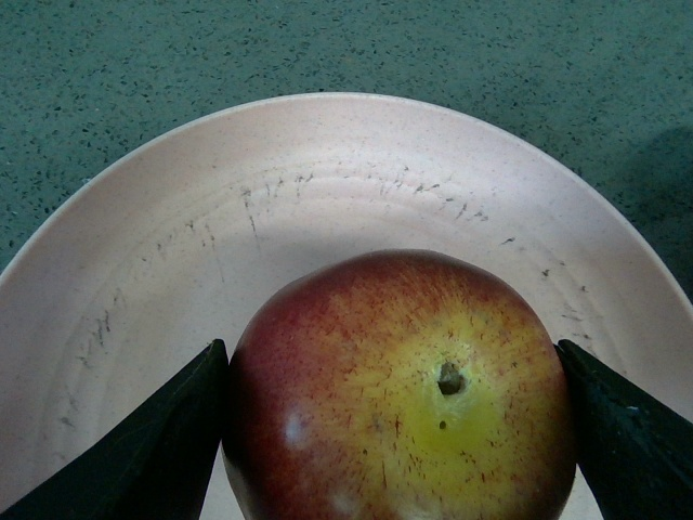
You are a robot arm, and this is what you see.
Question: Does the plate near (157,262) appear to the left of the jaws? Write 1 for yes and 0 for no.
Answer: 1

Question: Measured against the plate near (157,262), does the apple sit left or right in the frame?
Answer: right

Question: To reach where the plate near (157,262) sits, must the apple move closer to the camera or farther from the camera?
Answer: farther

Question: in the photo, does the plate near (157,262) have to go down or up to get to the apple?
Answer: down

